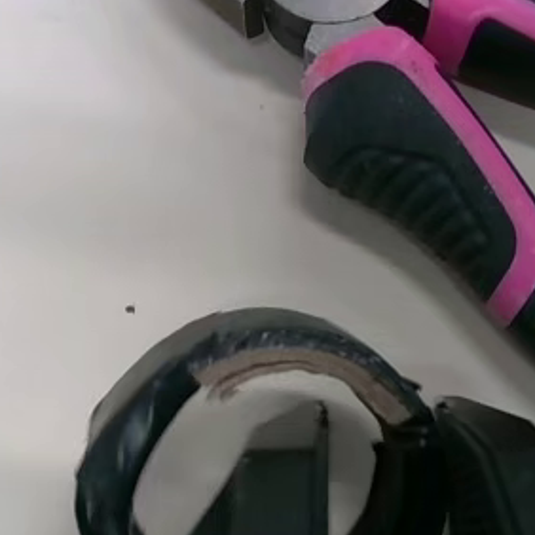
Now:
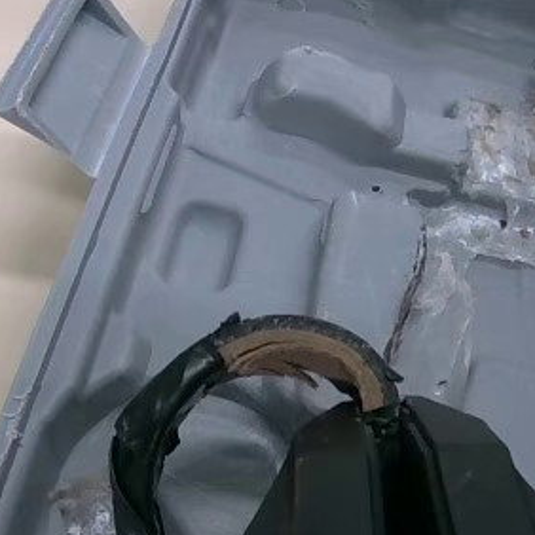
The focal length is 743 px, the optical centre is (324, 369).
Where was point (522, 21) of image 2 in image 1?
out of view
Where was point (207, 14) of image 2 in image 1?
out of view
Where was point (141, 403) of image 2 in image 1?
on the gripper
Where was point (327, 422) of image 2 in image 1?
on the gripper
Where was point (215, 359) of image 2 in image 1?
moved
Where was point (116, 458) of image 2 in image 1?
on the gripper
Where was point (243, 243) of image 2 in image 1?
out of view
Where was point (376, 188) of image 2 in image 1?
out of view
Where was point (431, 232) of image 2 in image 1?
out of view
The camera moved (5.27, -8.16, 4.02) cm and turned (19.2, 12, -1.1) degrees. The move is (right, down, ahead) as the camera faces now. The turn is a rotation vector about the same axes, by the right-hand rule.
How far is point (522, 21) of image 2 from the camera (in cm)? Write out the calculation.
Same point in image 1: out of view, so can't triangulate
Estimated depth ≈ 20.7 cm
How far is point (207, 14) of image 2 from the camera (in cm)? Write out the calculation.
Same point in image 1: out of view, so can't triangulate
Estimated depth ≈ 17.7 cm
